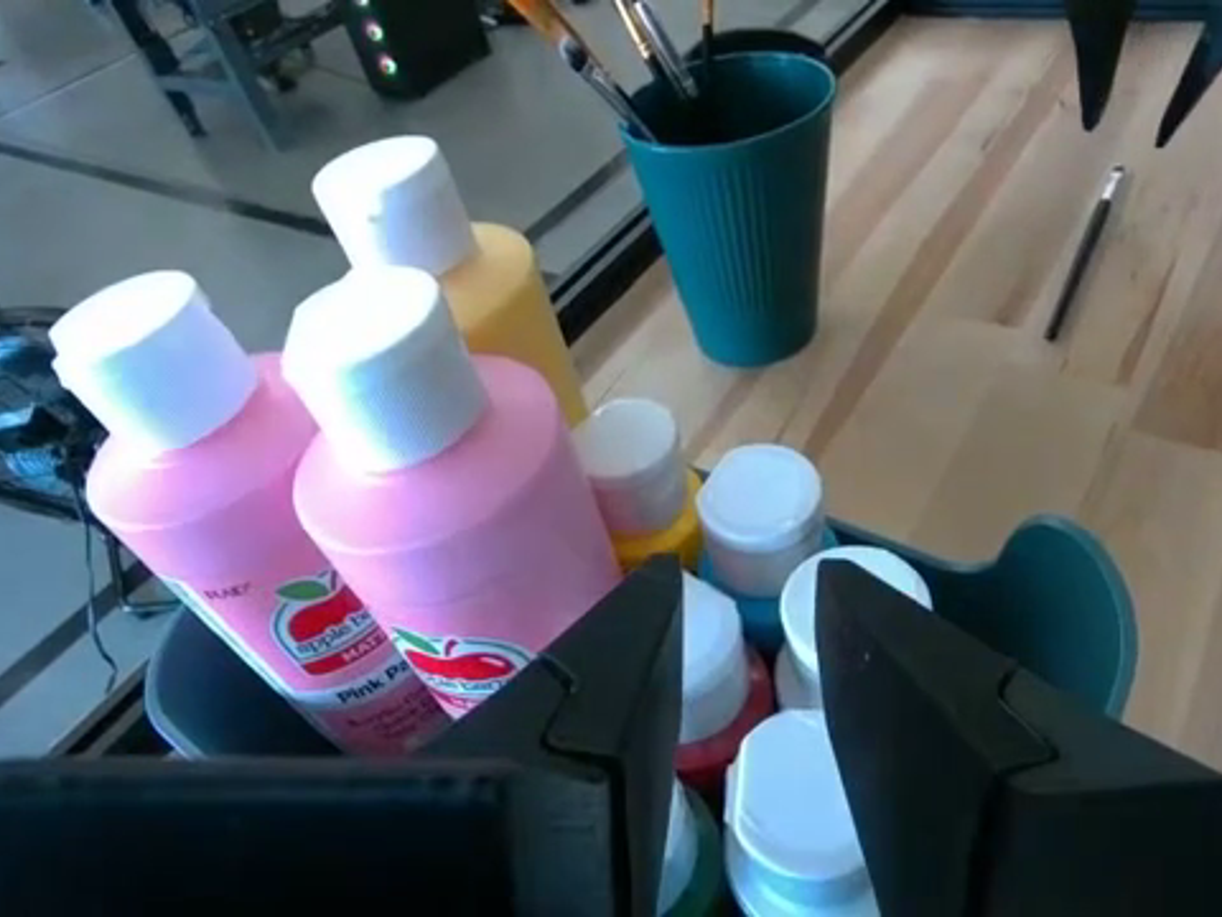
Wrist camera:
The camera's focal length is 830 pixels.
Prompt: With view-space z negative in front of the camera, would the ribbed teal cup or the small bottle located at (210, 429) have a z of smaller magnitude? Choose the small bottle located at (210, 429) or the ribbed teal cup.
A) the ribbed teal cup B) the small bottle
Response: B) the small bottle

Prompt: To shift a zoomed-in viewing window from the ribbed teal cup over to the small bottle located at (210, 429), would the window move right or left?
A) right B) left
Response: B) left

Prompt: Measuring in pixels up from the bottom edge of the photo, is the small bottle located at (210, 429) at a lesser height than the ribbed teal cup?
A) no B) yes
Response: B) yes

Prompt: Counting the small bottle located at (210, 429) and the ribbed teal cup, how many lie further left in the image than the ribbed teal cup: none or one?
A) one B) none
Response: A) one

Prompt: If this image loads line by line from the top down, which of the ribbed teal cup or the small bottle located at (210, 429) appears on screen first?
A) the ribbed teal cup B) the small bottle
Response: A) the ribbed teal cup

